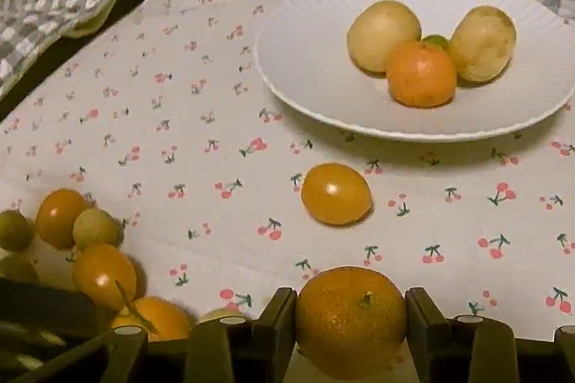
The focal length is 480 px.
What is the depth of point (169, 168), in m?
0.285
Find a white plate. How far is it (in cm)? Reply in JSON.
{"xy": [289, 87], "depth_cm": 27.2}
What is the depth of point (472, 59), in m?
0.276
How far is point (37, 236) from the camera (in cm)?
25.3
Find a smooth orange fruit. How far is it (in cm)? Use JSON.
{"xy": [336, 193], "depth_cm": 23.3}
